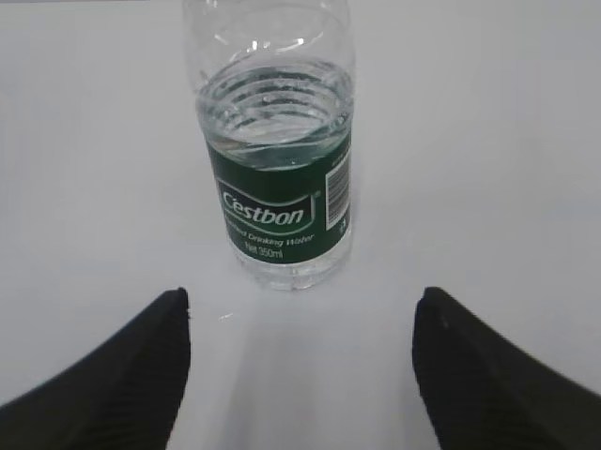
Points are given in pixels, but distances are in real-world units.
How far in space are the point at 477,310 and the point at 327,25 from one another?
0.303m

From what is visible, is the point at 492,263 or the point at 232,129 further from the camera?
the point at 492,263

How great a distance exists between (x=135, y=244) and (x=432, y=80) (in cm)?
23.4

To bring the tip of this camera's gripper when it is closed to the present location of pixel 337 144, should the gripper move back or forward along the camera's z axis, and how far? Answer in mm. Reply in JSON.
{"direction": "forward", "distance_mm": 45}

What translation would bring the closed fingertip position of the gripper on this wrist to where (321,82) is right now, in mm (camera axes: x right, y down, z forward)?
(7, -68, 33)

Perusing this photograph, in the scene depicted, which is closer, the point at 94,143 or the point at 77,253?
the point at 77,253

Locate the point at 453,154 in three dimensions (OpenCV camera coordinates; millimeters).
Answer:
(90, -32, 276)

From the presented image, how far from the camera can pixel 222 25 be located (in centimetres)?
43.1

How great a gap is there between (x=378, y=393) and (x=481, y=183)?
0.135 m

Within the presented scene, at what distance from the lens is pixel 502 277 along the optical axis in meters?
0.212

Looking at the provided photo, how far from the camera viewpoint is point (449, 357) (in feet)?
0.315

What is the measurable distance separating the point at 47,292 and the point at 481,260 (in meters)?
0.209

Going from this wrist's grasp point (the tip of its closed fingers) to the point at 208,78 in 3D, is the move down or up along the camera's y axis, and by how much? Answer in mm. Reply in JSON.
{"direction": "up", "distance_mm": 70}

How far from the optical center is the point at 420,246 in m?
0.229

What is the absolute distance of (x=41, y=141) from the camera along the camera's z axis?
318 mm

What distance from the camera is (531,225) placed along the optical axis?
0.233m

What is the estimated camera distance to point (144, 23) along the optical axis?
445 millimetres

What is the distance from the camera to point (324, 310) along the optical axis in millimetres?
207

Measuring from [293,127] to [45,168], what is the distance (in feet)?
0.704

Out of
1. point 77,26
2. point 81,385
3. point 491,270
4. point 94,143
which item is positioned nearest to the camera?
point 81,385

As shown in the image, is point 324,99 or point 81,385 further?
point 324,99

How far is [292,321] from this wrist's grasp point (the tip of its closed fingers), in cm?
8.7

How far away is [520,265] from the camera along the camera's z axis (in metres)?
0.216

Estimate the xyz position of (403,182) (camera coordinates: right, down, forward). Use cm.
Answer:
(5.7, -1.5, 26.3)

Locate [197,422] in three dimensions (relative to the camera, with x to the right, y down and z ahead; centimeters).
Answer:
(-4.0, 8.2, 17.7)

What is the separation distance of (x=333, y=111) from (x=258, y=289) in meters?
0.098

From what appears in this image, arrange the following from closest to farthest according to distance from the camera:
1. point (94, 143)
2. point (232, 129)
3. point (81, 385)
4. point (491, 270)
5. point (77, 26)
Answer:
point (81, 385), point (232, 129), point (491, 270), point (94, 143), point (77, 26)
